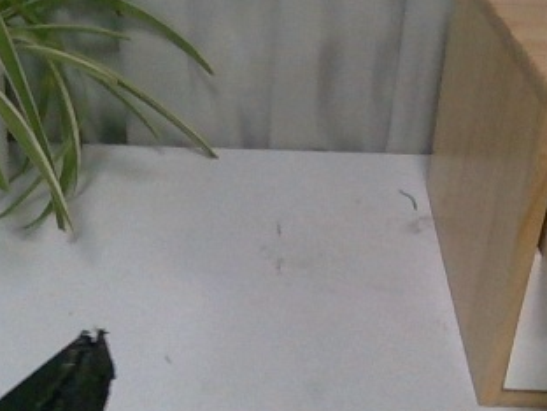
distance camera to the point at x=49, y=292 (inches)	20
the point at x=279, y=27 range from camera (inches)	25
the point at x=49, y=292 → the point at x=304, y=401 length (inches)	8
the point at x=206, y=143 observed depth (inches)	27
camera range to the point at x=304, y=401 (inches)	17
depth separation the point at x=470, y=41 to the point at x=355, y=239 (inches)	4
the point at x=472, y=304 depth from viewpoint (inches)	18
estimated 3D distance, the point at x=206, y=143 to the point at x=279, y=27 (inches)	5
